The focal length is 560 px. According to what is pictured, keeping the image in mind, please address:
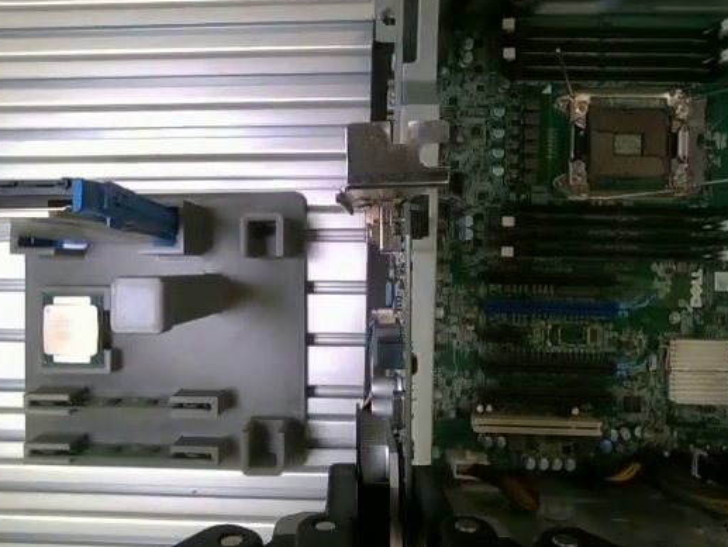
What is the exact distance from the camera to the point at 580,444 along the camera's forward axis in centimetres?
39.1

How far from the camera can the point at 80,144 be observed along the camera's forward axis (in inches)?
16.48

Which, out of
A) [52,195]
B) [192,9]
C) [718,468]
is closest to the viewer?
[52,195]

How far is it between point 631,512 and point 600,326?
0.396 feet

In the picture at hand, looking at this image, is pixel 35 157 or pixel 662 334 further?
pixel 35 157

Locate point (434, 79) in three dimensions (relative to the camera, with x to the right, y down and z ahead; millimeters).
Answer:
(33, -91, 260)

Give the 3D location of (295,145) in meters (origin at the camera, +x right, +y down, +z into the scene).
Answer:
(-0.052, -0.096, 0.415)

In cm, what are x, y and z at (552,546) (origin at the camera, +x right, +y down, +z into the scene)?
(3.0, 4.4, 9.0)

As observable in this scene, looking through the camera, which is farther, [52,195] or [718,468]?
[718,468]

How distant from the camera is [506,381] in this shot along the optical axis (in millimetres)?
395

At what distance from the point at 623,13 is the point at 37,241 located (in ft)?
1.451

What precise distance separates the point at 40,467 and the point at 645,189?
0.495 meters

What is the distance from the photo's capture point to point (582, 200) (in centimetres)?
39.1

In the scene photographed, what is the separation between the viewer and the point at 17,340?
0.419m

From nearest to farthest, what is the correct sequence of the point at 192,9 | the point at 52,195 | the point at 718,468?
1. the point at 52,195
2. the point at 718,468
3. the point at 192,9

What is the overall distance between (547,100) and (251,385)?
11.62 inches

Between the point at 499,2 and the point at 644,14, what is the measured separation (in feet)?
0.345

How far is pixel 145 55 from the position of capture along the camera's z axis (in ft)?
1.369

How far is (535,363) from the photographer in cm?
39.4

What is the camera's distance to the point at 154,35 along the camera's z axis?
41.7 cm

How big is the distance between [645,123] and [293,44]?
10.20 inches

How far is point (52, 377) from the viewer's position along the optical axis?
409 millimetres
